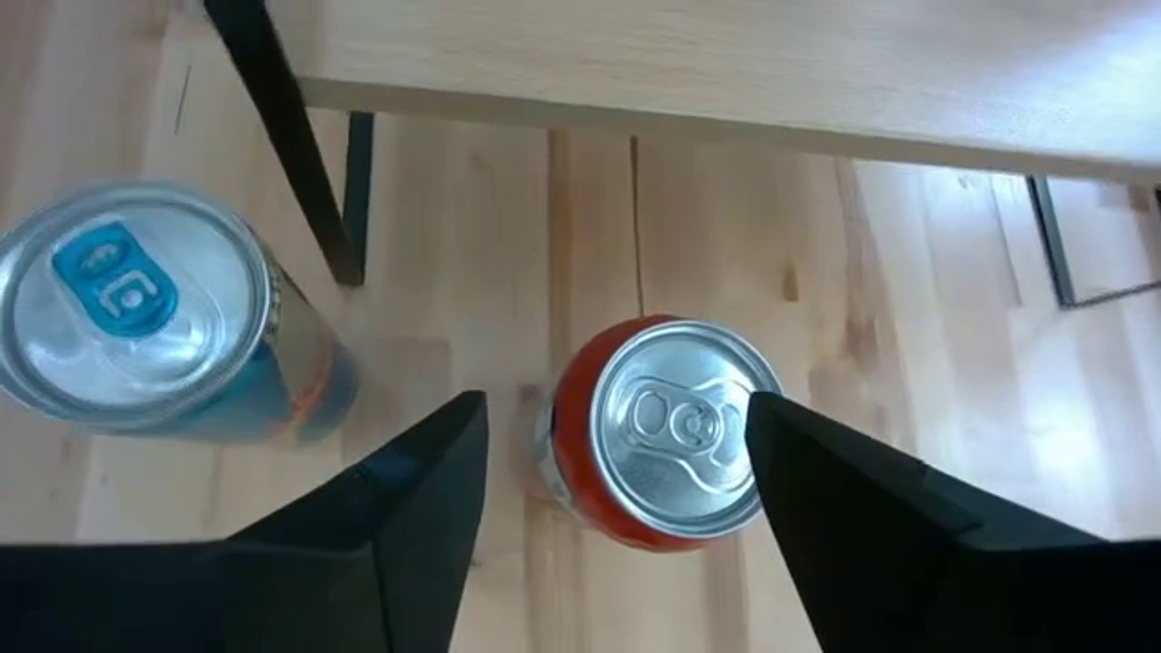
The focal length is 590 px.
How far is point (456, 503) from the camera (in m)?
0.080
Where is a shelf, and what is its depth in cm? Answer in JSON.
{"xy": [726, 82], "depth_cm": 14.9}
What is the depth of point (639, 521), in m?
0.143
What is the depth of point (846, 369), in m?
0.305
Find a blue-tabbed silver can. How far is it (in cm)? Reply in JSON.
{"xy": [136, 318], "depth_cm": 11.8}
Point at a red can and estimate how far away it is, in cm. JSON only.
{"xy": [666, 454], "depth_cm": 14.8}
